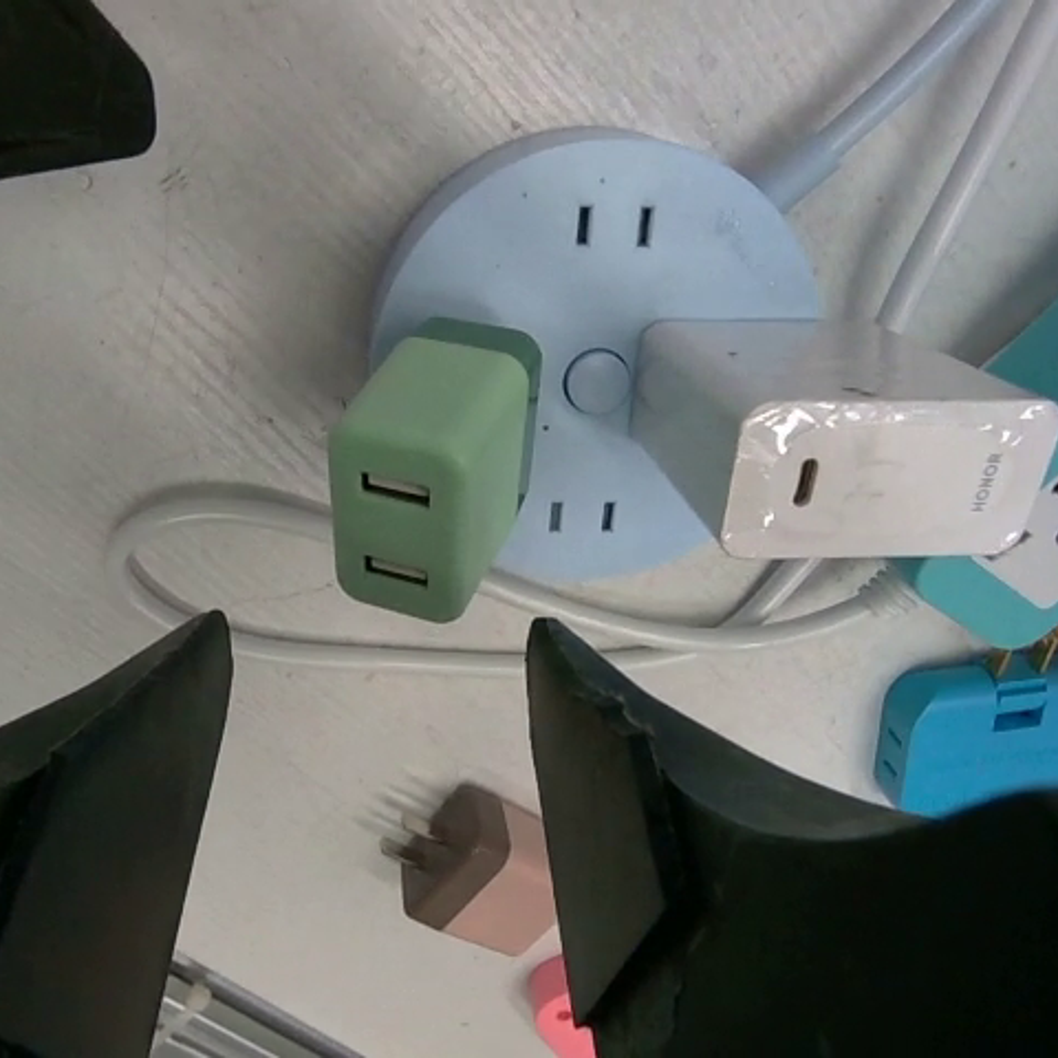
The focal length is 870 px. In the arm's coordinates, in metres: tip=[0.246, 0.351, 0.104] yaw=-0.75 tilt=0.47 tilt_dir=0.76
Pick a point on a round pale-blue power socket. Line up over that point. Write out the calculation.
Round pale-blue power socket: pixel (576, 236)
Spot straight below the gripper: (377, 607)
Gap right in the image ≈ 0.041 m
Gap up in the image ≈ 0.062 m
Image right, in the arm's axes = (cos(yaw), sin(yaw)) = (cos(-0.75), sin(-0.75)) = (0.732, -0.682)
Image up, in the arm's axes = (-sin(yaw), cos(yaw)) = (0.682, 0.732)
Move = gap right * image right + gap up * image up = 0.041 * (0.732, -0.682) + 0.062 * (0.682, 0.732) = (0.072, 0.017) m
Goal = tip + move = (0.246, 0.351) + (0.072, 0.017) = (0.318, 0.368) m
Length of the move = sqrt(0.072^2 + 0.017^2) = 0.074 m
Lined up to begin with (within 0.02 m)? 0.074 >= 0.02, so no
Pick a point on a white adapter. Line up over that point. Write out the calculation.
White adapter: pixel (821, 439)
Spot straight below the gripper: (377, 607)
Gap right in the image ≈ 0.073 m
Gap up in the image ≈ 0.035 m
Image right, in the arm's axes = (cos(yaw), sin(yaw)) = (cos(-0.75), sin(-0.75)) = (0.732, -0.682)
Image up, in the arm's axes = (-sin(yaw), cos(yaw)) = (0.682, 0.732)
Move = gap right * image right + gap up * image up = 0.073 * (0.732, -0.682) + 0.035 * (0.682, 0.732) = (0.077, -0.024) m
Goal = tip + move = (0.246, 0.351) + (0.077, -0.024) = (0.323, 0.327) m
Length of the move = sqrt(0.077^2 + (-0.024)^2) = 0.081 m
Lined up to begin with (within 0.02 m)? 0.081 >= 0.02, so no
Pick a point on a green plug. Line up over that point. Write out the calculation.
Green plug: pixel (428, 450)
Spot straight below the gripper: (377, 607)
Gap right in the image ≈ 0.009 m
Gap up in the image ≈ 0.033 m
Image right, in the arm's axes = (cos(yaw), sin(yaw)) = (cos(-0.75), sin(-0.75)) = (0.732, -0.682)
Image up, in the arm's axes = (-sin(yaw), cos(yaw)) = (0.682, 0.732)
Move = gap right * image right + gap up * image up = 0.009 * (0.732, -0.682) + 0.033 * (0.682, 0.732) = (0.029, 0.018) m
Goal = tip + move = (0.246, 0.351) + (0.029, 0.018) = (0.275, 0.369) m
Length of the move = sqrt(0.029^2 + 0.018^2) = 0.034 m
Lined up to begin with (within 0.02 m)? 0.034 >= 0.02, so no
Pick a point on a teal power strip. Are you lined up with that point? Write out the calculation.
Teal power strip: pixel (1012, 596)
Spot straight below the gripper: (377, 607)
Gap right in the image ≈ 0.154 m
Gap up in the image ≈ -0.020 m
Image right, in the arm's axes = (cos(yaw), sin(yaw)) = (cos(-0.75), sin(-0.75)) = (0.732, -0.682)
Image up, in the arm's axes = (-sin(yaw), cos(yaw)) = (0.682, 0.732)
Move = gap right * image right + gap up * image up = 0.154 * (0.732, -0.682) + (-0.020) * (0.682, 0.732) = (0.099, -0.120) m
Goal = tip + move = (0.246, 0.351) + (0.099, -0.120) = (0.345, 0.231) m
Length of the move = sqrt(0.099^2 + (-0.120)^2) = 0.156 m
Lined up (within 0.02 m)? 0.156 >= 0.02, so no
